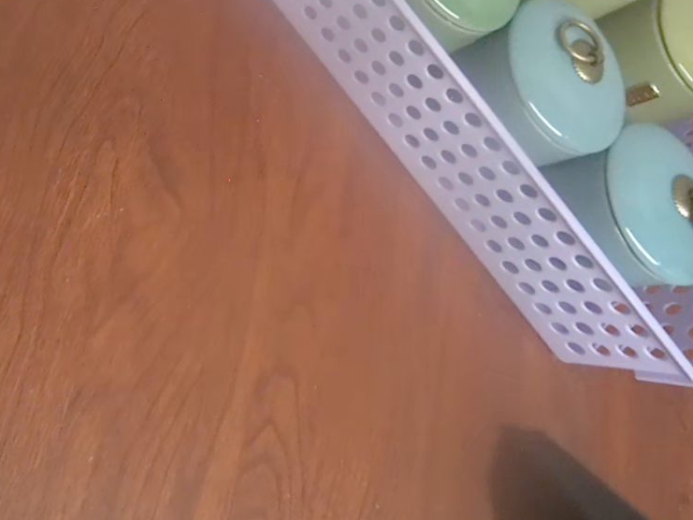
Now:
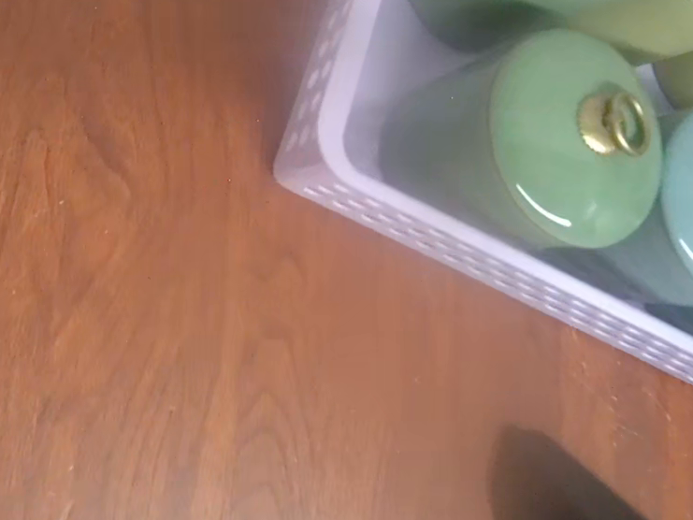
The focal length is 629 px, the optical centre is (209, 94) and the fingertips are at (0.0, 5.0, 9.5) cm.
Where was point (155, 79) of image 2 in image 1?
[214, 123]
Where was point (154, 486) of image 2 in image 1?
[162, 494]
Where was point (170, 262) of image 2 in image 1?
[205, 285]
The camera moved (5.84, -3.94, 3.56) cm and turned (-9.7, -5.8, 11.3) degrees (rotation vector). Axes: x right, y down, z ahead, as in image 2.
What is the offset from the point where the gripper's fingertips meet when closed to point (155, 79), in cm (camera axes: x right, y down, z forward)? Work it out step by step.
In image 1: (214, 123)
Lens distortion: small
Corrected for the turn = (214, 123) rotated by (9.7, 5.8, -11.3) degrees = (273, 9)
Shift in x = 273 - 155 = 118 px
Pixels from centre = 273 - 209 = 64 px
Depth = (focal length * move right - pixels from centre * move ahead) / shift = (629 * 5.84 - 64 * 3.56) / 118 = (3673.36 - 227.84) / 118 = 3445.52 / 118 = 29.2 cm
Right of the camera = (x - centre x) * depth / focal length = (155 - 209) * 29.2 / 629 = -2.5 cm
Down from the camera = (y - centre y) * depth / focal length = (79 - 94) * 29.2 / 629 = -0.7 cm
Offset = (right, down, depth) - fingertips = (-2.5, -0.7, 29.2) - (0.0, 5.0, 9.5) = (-2.5, -5.7, 19.7) cm
Between the fingers? no
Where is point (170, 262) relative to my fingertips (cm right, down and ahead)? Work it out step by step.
In image 1: (205, 285)
Lens distortion: small
Corrected for the turn = (205, 285) rotated by (9.7, 5.8, -11.3) degrees = (294, 166)
Shift in x = 294 - 170 = 124 px
Pixels from centre = 294 - 209 = 85 px
Depth = (focal length * move right - pixels from centre * move ahead) / shift = (629 * 5.84 - 85 * 3.56) / 124 = (3673.36 - 302.6) / 124 = 3370.76 / 124 = 27.2 cm
Right of the camera ~ -1.7 cm
Down from the camera ~ 6.8 cm
Offset = (right, down, depth) - fingertips = (-1.7, 6.8, 27.2) - (0.0, 5.0, 9.5) = (-1.7, 1.8, 17.7) cm
Between the fingers? no
